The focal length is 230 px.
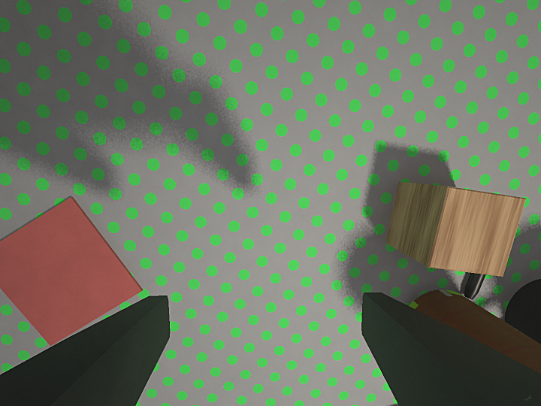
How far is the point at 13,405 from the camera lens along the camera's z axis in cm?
4.3

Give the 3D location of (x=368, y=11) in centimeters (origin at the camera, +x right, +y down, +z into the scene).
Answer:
(6.9, -13.5, 16.6)

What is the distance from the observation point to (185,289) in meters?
0.189

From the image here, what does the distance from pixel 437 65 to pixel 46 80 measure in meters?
0.279

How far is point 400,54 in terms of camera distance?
6.73 inches

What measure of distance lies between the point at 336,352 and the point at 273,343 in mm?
56

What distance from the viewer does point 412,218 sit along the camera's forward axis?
162 millimetres

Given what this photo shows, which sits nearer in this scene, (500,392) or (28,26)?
(500,392)

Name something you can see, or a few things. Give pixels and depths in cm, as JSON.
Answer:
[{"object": "block", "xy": [454, 227], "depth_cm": 13.9}, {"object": "tile", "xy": [63, 272], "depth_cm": 18.0}, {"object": "plug", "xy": [473, 285], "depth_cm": 19.3}]

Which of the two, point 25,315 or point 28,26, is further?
point 25,315

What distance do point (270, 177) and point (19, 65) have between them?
0.187m

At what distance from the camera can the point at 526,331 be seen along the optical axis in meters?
0.190

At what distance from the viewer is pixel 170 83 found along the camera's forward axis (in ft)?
0.545

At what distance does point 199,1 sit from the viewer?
16.0 centimetres

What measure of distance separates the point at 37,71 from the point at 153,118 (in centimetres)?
8.1

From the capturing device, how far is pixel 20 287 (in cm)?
18.0

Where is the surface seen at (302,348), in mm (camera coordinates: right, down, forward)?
(27, 125, 202)
